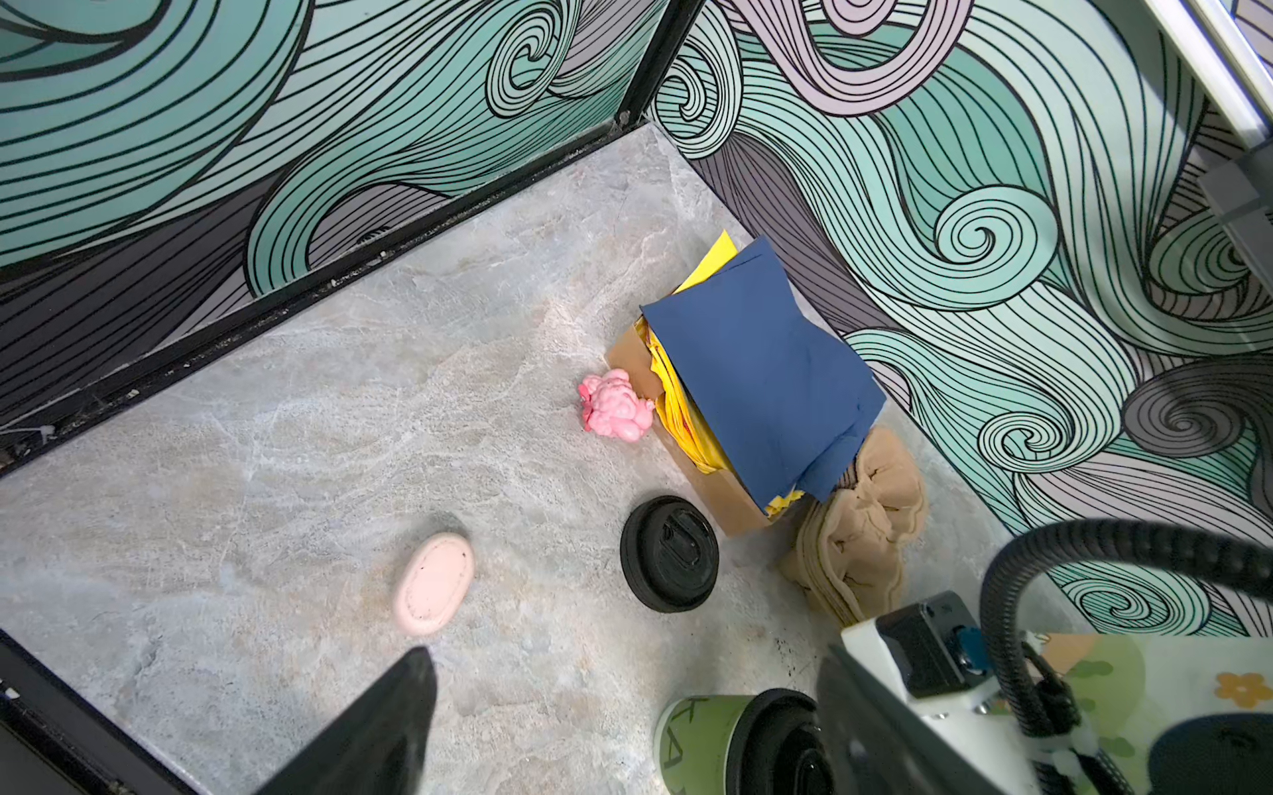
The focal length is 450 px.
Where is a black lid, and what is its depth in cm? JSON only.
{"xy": [669, 553], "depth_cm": 35.9}
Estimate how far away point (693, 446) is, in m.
0.400
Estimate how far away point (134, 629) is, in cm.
22.9
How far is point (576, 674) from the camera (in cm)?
32.3
